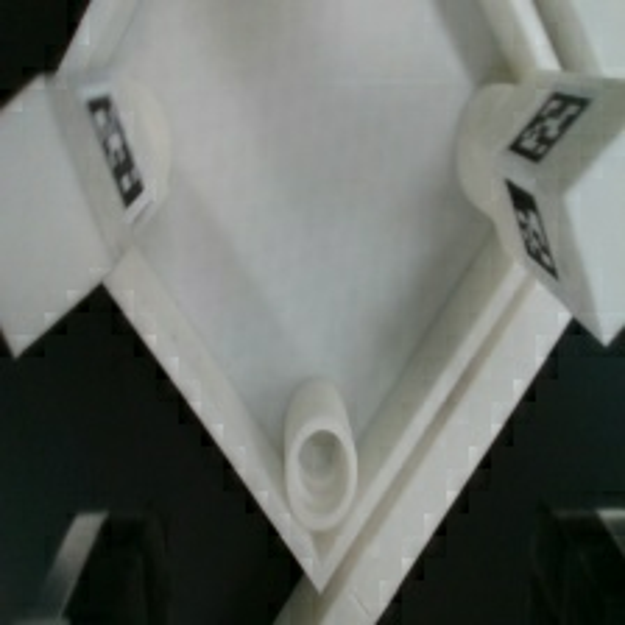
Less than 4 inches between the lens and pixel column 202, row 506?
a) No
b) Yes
a
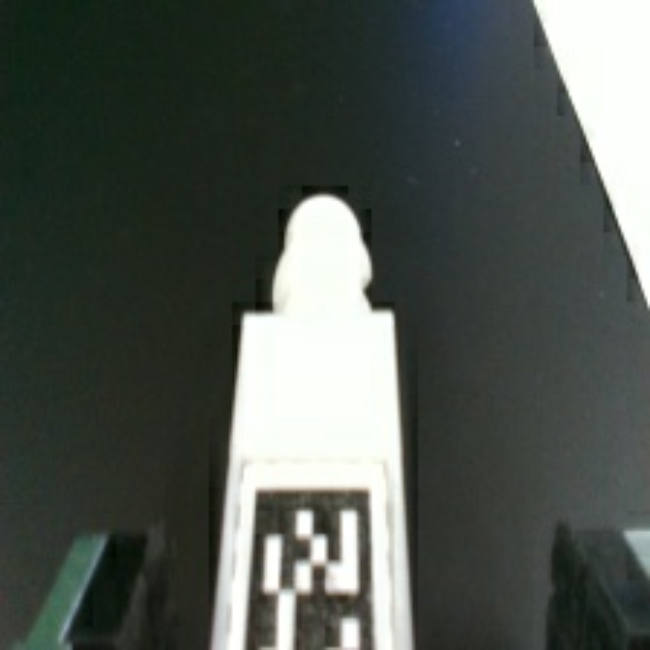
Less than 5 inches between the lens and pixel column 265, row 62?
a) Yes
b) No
b
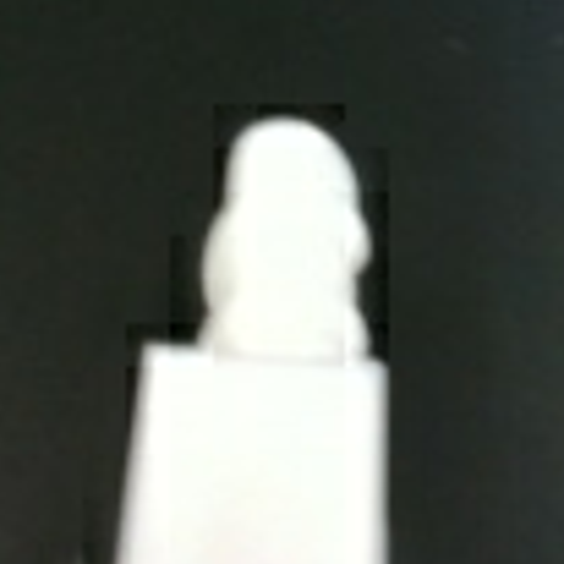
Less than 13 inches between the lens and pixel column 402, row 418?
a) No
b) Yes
b
